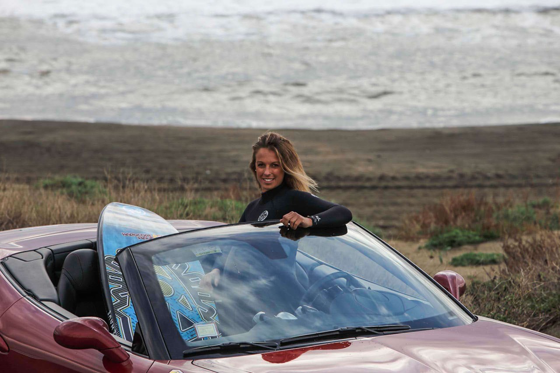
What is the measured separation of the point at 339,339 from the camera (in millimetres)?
4797

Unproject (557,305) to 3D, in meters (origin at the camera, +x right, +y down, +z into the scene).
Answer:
(2.32, 0.99, 10.86)

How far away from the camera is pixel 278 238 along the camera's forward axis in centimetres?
579

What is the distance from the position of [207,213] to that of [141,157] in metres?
19.3

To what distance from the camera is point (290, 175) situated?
8187mm

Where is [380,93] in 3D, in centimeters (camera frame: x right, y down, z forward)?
(441, -409, 5712)

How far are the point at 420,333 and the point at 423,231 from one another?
658 inches

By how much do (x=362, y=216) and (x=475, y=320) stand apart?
19507mm

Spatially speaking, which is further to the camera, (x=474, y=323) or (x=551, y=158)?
(x=551, y=158)

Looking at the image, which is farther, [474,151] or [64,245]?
[474,151]

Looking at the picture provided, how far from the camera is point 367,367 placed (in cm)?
431

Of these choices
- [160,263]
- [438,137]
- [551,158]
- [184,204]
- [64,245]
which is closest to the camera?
[160,263]

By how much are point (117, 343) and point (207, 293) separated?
2.15ft

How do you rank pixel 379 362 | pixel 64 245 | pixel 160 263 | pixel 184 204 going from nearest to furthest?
pixel 379 362
pixel 160 263
pixel 64 245
pixel 184 204

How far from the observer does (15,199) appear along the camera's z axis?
57.3ft

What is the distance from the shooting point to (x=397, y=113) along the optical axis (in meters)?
52.0

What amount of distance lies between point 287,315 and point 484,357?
0.82 metres

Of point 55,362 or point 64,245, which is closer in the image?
point 55,362

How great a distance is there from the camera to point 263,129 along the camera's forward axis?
50.6 metres

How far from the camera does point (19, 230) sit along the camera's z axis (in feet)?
26.7

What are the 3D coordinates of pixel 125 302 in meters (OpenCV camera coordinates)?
(-0.63, 0.47, 5.27)

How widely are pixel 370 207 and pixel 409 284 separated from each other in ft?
68.8

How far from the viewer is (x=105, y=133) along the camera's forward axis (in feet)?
149
